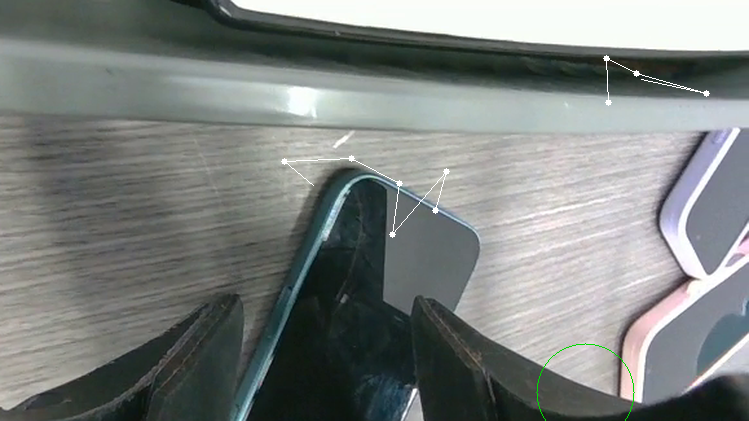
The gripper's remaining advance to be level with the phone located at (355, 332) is 0.6 cm.
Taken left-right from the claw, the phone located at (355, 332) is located 1.0 cm right.
